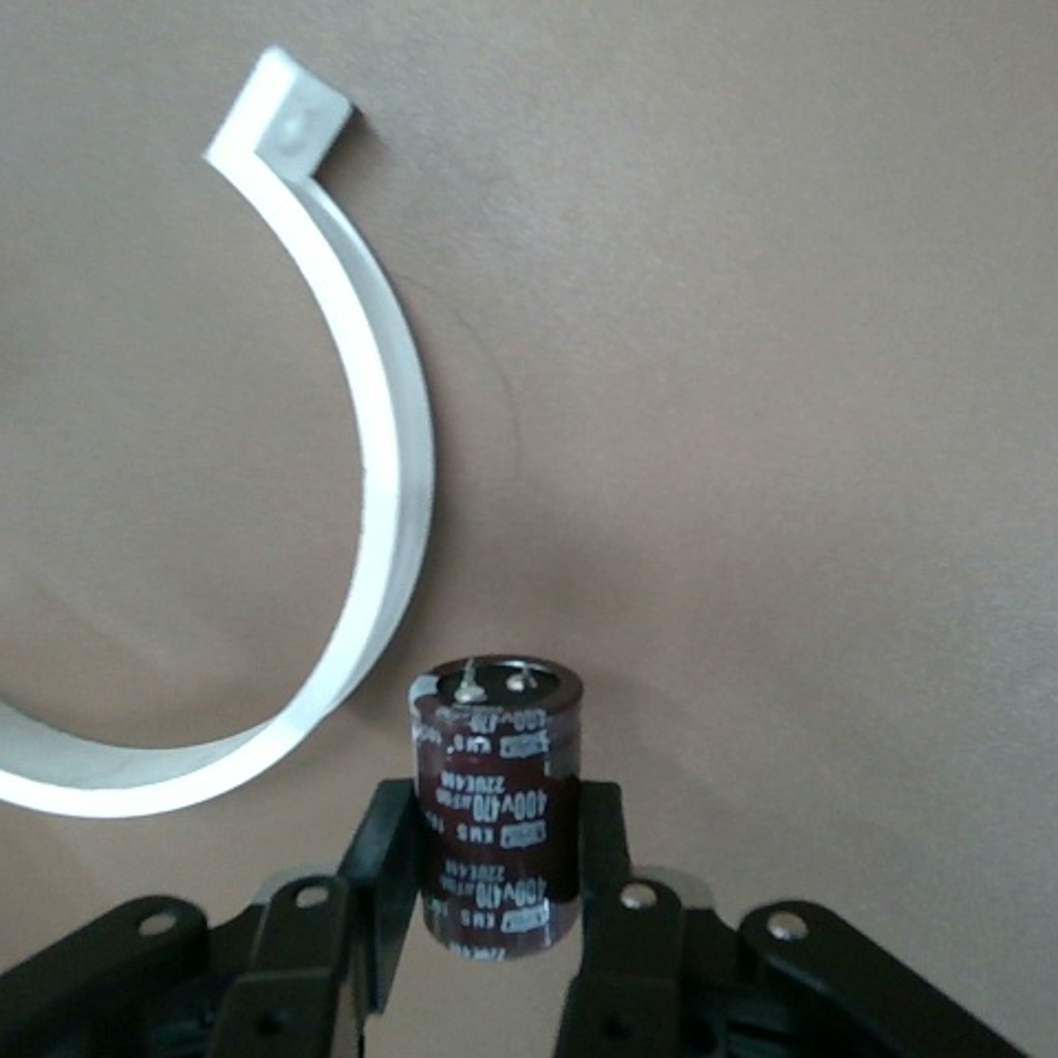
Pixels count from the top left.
- Could a parallel gripper set to 0.5 in close around the capacitor at [494, 717]? Yes or no?
- no
- What is the maximum extent of the capacitor at [494, 717]?
- approx. 2.0 in
